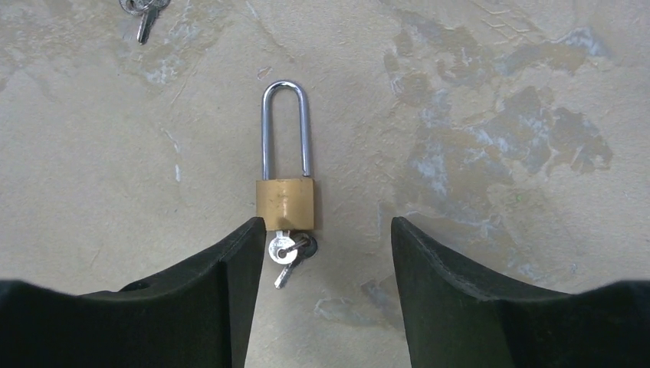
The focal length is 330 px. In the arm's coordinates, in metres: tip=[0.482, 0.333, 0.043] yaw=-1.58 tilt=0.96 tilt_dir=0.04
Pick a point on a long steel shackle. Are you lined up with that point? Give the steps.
Long steel shackle: pixel (285, 126)
Spot straight below the gripper: (331, 221)
Offset right in the image ~ -0.025 m
Offset up in the image ~ 0.052 m
Image right, in the arm's axes = (cos(yaw), sin(yaw)) = (cos(-1.58), sin(-1.58)) = (-0.009, -1.000)
Image up, in the arm's axes = (-sin(yaw), cos(yaw)) = (1.000, -0.009)
Move = offset right * image right + offset up * image up = -0.025 * (-0.009, -1.000) + 0.052 * (1.000, -0.009) = (0.052, 0.025) m
New position = tip + move = (0.482, 0.333) + (0.052, 0.025) = (0.534, 0.358) m
Length of the move = sqrt(0.052**2 + 0.025**2) = 0.058 m
Lined up (within 0.02 m)? 0.058 >= 0.02, so no
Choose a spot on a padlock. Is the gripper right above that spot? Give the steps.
Padlock: pixel (285, 203)
Spot straight below the gripper: (331, 221)
Offset right in the image ~ -0.022 m
Offset up in the image ~ 0.010 m
Image right, in the arm's axes = (cos(yaw), sin(yaw)) = (cos(-1.58), sin(-1.58)) = (-0.009, -1.000)
Image up, in the arm's axes = (-sin(yaw), cos(yaw)) = (1.000, -0.009)
Move = offset right * image right + offset up * image up = -0.022 * (-0.009, -1.000) + 0.010 * (1.000, -0.009) = (0.010, 0.022) m
New position = tip + move = (0.482, 0.333) + (0.010, 0.022) = (0.492, 0.355) m
Length of the move = sqrt(0.010**2 + 0.022**2) = 0.024 m
Lined up (within 0.02 m)? 0.024 >= 0.02, so no
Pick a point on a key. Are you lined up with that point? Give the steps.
Key: pixel (282, 253)
Spot straight below the gripper: (331, 221)
Offset right in the image ~ -0.025 m
Offset up in the image ~ -0.016 m
Image right, in the arm's axes = (cos(yaw), sin(yaw)) = (cos(-1.58), sin(-1.58)) = (-0.009, -1.000)
Image up, in the arm's axes = (-sin(yaw), cos(yaw)) = (1.000, -0.009)
Move = offset right * image right + offset up * image up = -0.025 * (-0.009, -1.000) + (-0.016) * (1.000, -0.009) = (-0.016, 0.025) m
New position = tip + move = (0.482, 0.333) + (-0.016, 0.025) = (0.466, 0.358) m
Length of the move = sqrt((-0.016)**2 + 0.025**2) = 0.030 m
Lined up (within 0.02 m)? 0.030 >= 0.02, so no
